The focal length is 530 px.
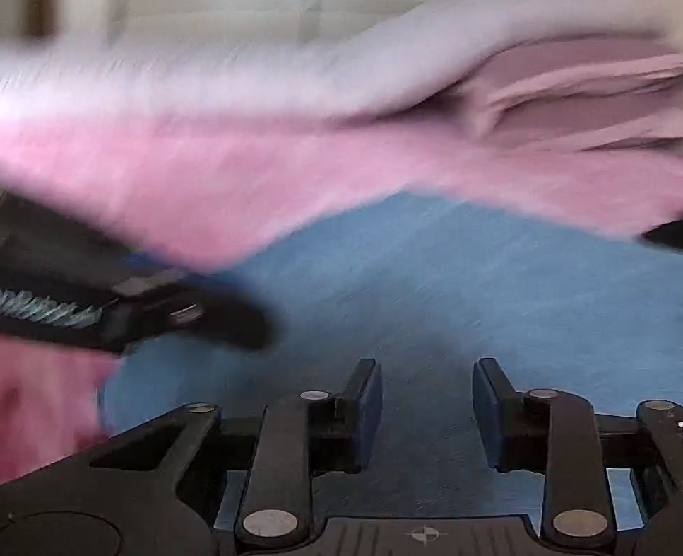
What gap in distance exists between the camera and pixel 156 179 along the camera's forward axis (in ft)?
2.004

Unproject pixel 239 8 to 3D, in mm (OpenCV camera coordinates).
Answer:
(-460, -1091, 1965)

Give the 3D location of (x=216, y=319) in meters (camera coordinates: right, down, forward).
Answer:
(-0.050, 0.017, 0.209)

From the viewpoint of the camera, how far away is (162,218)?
1.645 feet

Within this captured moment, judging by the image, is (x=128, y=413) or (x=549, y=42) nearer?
(x=128, y=413)

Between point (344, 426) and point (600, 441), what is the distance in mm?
45

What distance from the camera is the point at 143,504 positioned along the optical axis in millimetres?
63

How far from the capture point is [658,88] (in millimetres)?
758

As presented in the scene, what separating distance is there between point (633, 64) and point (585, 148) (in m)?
0.172

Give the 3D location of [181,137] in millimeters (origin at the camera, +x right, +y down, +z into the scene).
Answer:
(-253, -211, 777)

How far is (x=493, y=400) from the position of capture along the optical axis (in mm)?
103

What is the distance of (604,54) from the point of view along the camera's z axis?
0.733 meters

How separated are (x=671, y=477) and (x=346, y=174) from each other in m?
0.601

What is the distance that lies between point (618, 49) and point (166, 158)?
734mm

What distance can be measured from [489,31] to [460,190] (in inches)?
13.68

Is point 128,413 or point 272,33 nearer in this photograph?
point 128,413

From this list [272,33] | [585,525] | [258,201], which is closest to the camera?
[585,525]

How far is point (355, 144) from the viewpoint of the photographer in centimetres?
75.7

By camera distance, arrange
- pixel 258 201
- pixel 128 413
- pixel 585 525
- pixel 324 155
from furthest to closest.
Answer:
pixel 324 155, pixel 258 201, pixel 128 413, pixel 585 525

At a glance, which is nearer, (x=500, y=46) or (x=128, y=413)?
(x=128, y=413)

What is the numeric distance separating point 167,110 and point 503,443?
2.606ft

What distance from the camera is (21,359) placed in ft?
0.910

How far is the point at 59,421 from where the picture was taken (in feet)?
0.773
